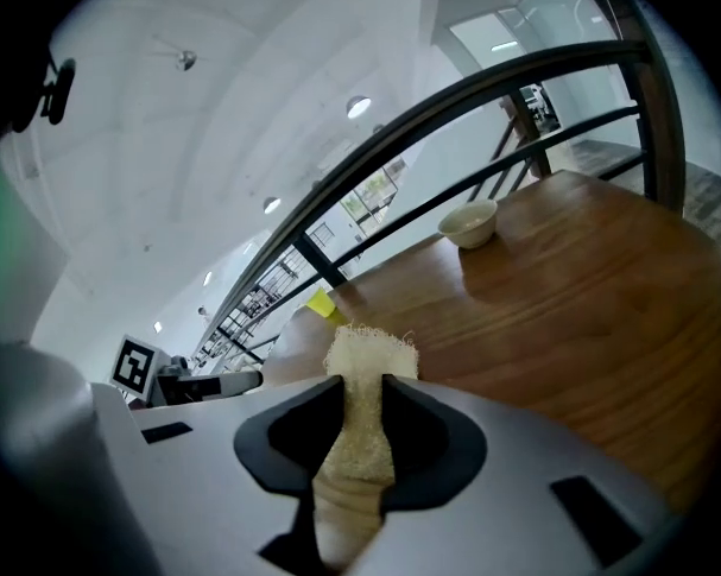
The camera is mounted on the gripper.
> From where this photo was taken, how far away is the surface at x=467, y=143? (in m) Roughly is fine.
1.37 metres
> If I drew a straight line from the surface at x=204, y=226 to the surface at x=326, y=368, how long would it be? (in m) Roughly is fine.
4.78 metres
> delta depth the surface at x=204, y=226 vs the surface at x=463, y=276? (in m) Roughly is fine.
2.95 metres
> Check whether the distance from the camera to the surface at x=442, y=391 exceeds 0.1 metres. (Y/N)
N
> Give me the direct distance from the surface at x=467, y=143 to the surface at x=442, y=391. (in m) Roughly is fine.
2.26 metres
> which is nearer, the surface at x=326, y=368 or the surface at x=328, y=177
the surface at x=326, y=368
> Give the depth of the surface at x=359, y=308 relative to the camera. (in m) Roughly is fine.
0.42 metres
> How long would a straight line from the surface at x=463, y=276 to the surface at x=328, y=177 be? (in m) Roughly is fine.
0.46 metres
